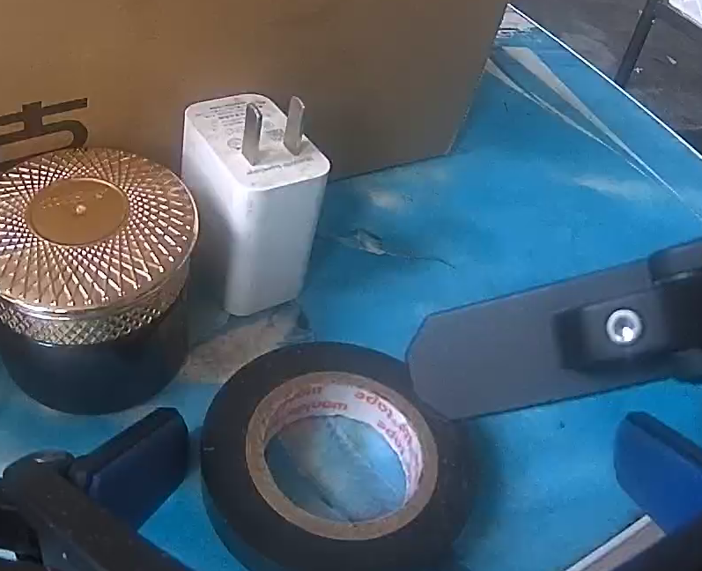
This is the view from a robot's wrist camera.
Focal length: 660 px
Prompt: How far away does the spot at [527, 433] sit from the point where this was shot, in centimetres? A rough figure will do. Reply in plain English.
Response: The camera sees the spot at [527, 433] at a depth of 19 centimetres.

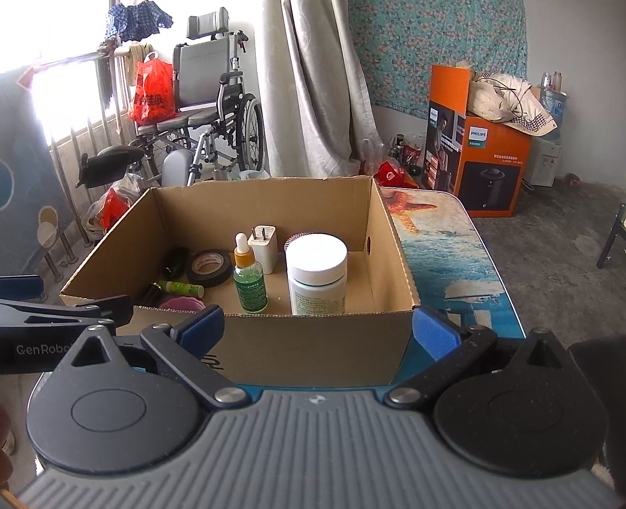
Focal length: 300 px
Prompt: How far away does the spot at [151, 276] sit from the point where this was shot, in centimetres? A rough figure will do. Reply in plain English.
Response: The camera sees the spot at [151, 276] at a depth of 37 centimetres.

